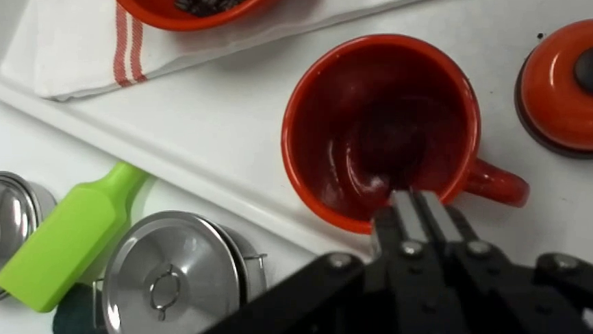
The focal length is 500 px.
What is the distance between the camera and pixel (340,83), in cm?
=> 25.9 cm
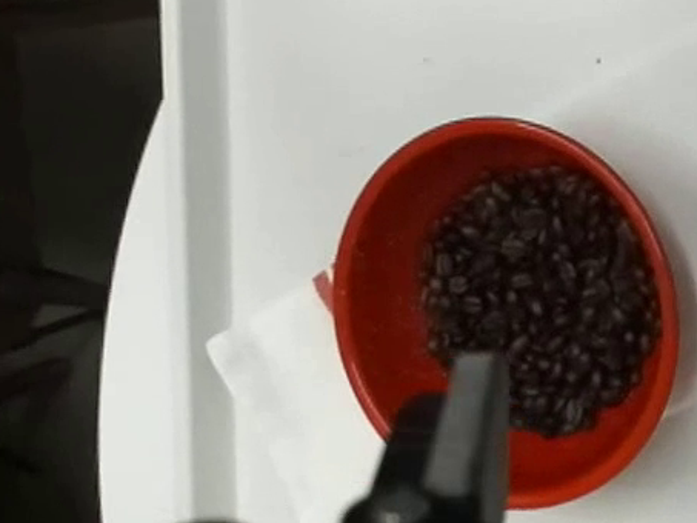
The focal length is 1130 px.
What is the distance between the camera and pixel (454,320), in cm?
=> 51.8 cm
